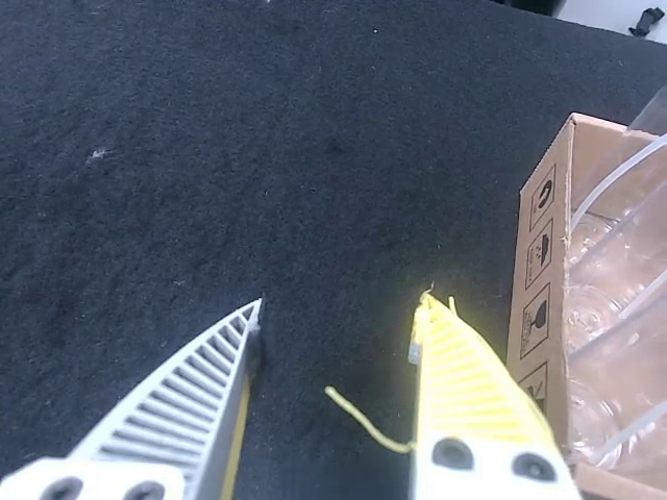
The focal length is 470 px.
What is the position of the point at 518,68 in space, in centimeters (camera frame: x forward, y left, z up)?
(31.3, -12.9, 11.5)

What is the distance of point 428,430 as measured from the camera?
0.089 m

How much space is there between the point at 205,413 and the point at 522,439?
0.185ft

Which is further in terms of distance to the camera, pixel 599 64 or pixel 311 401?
pixel 599 64

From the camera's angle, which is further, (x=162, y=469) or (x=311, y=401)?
(x=311, y=401)

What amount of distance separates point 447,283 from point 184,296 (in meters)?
0.115

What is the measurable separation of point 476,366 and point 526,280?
4.33 inches

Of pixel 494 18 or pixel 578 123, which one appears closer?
pixel 578 123

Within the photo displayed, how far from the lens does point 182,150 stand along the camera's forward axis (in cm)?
24.1

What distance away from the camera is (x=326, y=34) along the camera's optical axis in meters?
0.312

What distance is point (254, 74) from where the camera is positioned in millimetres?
281

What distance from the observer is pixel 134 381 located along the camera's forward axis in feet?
0.579

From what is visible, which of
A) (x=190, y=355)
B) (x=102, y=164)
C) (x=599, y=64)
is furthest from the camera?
(x=599, y=64)

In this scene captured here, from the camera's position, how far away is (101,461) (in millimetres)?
72

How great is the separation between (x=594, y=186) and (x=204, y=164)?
179 millimetres

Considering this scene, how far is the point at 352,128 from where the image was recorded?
265 millimetres

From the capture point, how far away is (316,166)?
0.246 m

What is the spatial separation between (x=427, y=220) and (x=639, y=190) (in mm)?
89

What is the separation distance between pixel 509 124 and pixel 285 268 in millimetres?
165

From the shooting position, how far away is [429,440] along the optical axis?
83 mm

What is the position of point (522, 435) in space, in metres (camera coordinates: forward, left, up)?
(0.085, -0.036, -0.034)

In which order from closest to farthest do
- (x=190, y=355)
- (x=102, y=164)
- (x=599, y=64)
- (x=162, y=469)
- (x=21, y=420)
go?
(x=162, y=469), (x=190, y=355), (x=21, y=420), (x=102, y=164), (x=599, y=64)

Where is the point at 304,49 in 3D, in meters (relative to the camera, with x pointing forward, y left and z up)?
(0.300, 0.010, 0.123)
